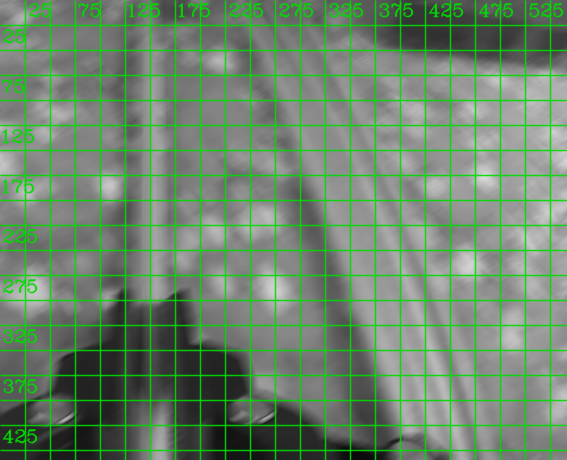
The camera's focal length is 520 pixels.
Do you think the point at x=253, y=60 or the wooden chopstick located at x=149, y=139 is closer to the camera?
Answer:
The wooden chopstick located at x=149, y=139
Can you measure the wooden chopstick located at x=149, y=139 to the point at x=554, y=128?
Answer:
180 millimeters
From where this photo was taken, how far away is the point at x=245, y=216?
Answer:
150 millimeters
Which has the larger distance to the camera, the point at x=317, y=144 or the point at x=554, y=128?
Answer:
The point at x=554, y=128
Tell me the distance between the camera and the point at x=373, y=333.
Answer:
138 millimeters
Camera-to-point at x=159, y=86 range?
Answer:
165 millimeters
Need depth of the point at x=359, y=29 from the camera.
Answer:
214 millimeters
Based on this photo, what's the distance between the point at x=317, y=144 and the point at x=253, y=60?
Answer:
45 millimeters
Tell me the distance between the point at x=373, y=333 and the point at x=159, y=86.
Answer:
104 millimeters
